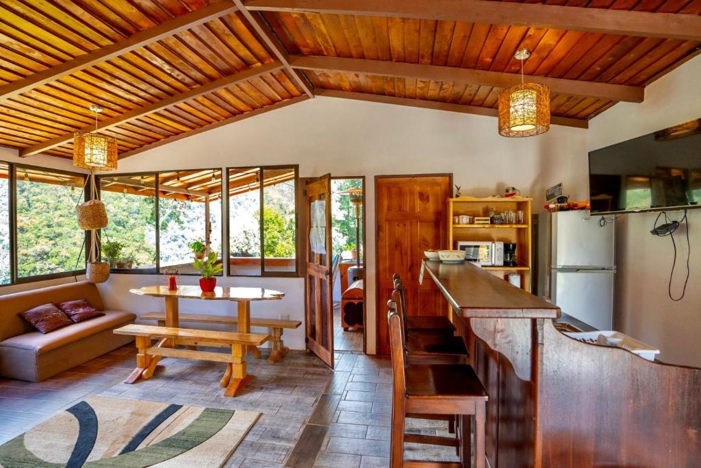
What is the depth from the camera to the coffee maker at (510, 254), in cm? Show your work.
Opposite edges: (510, 242), (510, 266)
Physical size across the line of sight ≈ 27.6 cm
Apparent size = 266 - 242 = 24 px
Focal length ≈ 340 px
Distance from the camera = focal length × physical size / apparent size = 340 × 27.6 / 24 = 391.0 cm
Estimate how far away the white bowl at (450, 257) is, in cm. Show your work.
Opposite edges: (438, 256), (465, 256)
Physical size across the line of sight ≈ 20.2 cm
Apparent size = 465 - 438 = 27 px
Distance from the camera = focal length × physical size / apparent size = 340 × 20.2 / 27 = 254.4 cm
